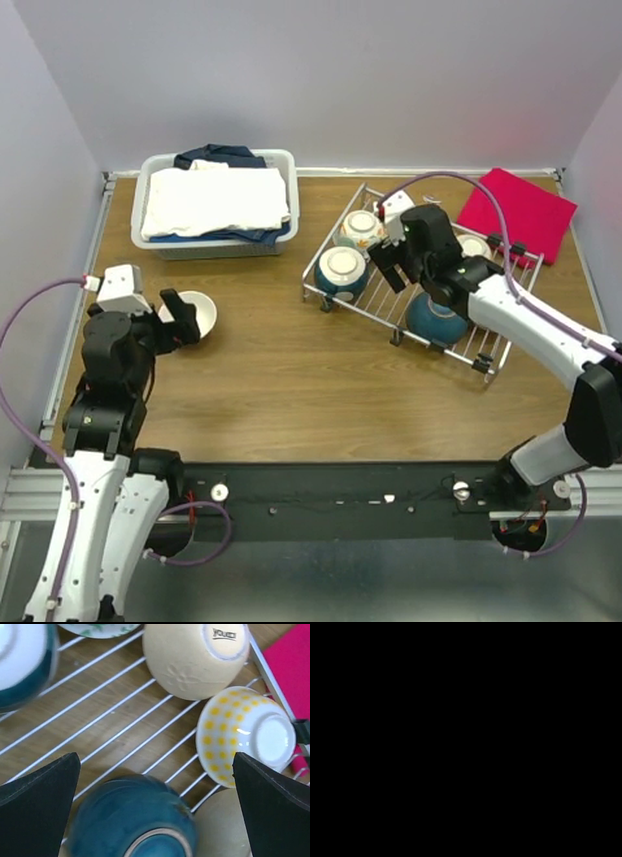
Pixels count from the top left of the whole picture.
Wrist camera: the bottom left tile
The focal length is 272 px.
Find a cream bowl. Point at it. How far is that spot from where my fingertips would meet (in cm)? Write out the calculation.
Where the fingertips would meet: at (154, 759), depth ≈ 14.9 cm
Cream bowl: at (195, 642), depth ≈ 23.2 cm
Ahead = object depth − fingertip depth = 23.2 − 14.9 = 8.3 cm
Right of the fingertips ≈ 3.1 cm
Down from the fingertips ≈ -8.9 cm
Straight-line distance = √(ahead² + right² + down²) = √(8.3² + 3.1² + (-8.9)²) = 12.6 cm
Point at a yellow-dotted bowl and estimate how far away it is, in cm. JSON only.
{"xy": [243, 735], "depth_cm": 26.5}
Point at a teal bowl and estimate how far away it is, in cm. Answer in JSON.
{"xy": [130, 833], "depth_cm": 20.0}
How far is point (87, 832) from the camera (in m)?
0.21
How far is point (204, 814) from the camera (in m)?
0.28
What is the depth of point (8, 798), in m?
0.09
